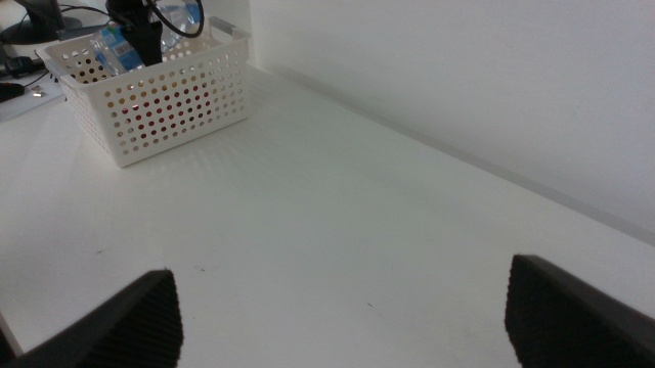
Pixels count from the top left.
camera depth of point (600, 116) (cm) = 60
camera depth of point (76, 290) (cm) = 52
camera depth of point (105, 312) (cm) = 9
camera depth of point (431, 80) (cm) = 75
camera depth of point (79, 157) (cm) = 72
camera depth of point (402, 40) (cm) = 75
